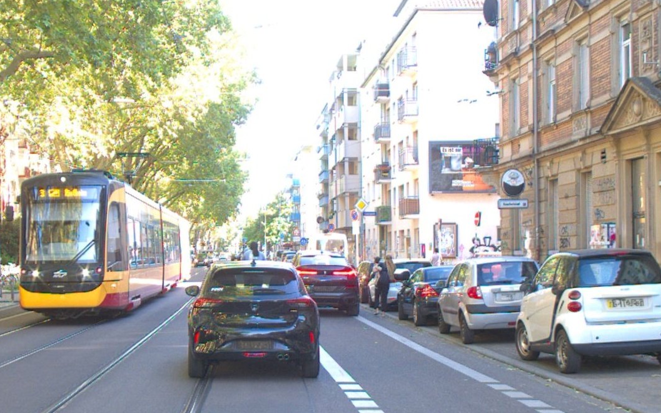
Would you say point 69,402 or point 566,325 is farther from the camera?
point 566,325

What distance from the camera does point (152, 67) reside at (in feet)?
110

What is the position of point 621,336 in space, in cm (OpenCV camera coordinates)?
(373, 160, 1320)

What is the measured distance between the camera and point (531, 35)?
3586 cm

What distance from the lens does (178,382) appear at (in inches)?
481

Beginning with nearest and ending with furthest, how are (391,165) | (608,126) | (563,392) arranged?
(563,392)
(608,126)
(391,165)

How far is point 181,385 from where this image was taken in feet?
38.9

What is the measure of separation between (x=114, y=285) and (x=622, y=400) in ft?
50.1

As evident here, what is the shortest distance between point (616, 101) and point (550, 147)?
6.20 m

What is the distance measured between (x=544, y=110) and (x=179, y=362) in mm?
22955

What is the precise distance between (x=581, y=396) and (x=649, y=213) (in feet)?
51.1

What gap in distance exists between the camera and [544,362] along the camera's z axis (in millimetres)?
14643

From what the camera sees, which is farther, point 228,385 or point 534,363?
point 534,363

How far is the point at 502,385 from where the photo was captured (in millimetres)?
12333

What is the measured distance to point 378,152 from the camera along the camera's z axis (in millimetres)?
74022

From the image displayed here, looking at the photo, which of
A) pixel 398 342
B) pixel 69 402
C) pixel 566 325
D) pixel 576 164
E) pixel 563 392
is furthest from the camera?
pixel 576 164

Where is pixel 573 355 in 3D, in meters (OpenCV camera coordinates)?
(3.16, 1.85, 13.31)

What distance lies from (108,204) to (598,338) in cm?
1421

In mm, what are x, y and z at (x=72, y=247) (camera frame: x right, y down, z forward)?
(-6155, 931, 23786)

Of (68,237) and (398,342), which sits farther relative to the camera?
(68,237)

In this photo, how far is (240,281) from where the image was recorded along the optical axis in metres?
12.5

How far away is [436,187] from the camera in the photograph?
184 feet

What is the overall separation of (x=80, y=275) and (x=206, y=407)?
45.2 ft
